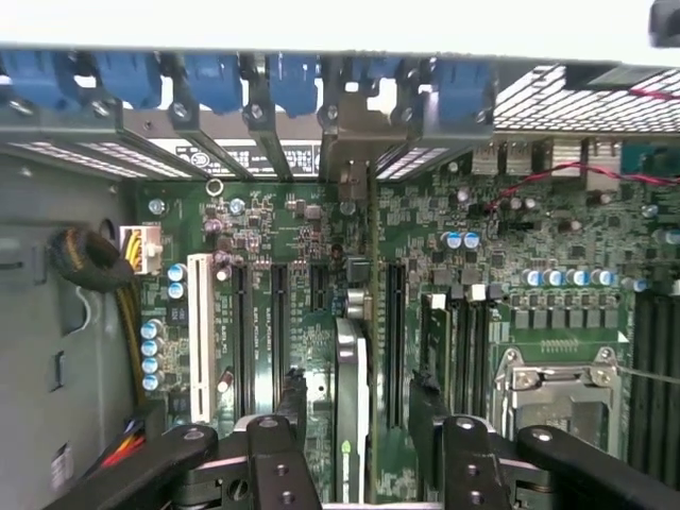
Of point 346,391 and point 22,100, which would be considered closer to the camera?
point 22,100

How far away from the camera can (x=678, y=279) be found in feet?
0.758

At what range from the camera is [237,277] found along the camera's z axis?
22.0cm

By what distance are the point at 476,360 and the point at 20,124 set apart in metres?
0.221

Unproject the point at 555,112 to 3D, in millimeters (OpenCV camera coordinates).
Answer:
(84, -57, 160)

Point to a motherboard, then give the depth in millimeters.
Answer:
[309,254], 225 millimeters

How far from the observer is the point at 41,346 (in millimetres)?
155

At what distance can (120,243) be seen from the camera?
0.193m

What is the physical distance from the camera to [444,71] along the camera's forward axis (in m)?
0.102

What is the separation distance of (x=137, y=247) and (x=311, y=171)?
88 millimetres

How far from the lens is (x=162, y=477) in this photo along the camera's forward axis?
8.2 cm

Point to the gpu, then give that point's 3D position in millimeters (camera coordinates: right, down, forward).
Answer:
[351, 362], at (4, 38, 156)

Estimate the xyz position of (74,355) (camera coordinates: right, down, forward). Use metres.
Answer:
(-0.112, 0.041, 0.176)

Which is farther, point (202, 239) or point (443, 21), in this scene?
point (202, 239)

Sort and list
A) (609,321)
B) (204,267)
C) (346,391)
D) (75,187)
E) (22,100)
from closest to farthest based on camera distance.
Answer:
(22,100) → (346,391) → (75,187) → (204,267) → (609,321)

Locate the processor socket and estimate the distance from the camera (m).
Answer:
(558, 388), 0.233 m

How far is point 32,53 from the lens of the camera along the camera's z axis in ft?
0.304

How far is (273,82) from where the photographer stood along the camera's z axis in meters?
0.100

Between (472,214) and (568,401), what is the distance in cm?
12.1

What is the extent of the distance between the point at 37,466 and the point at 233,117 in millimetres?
147
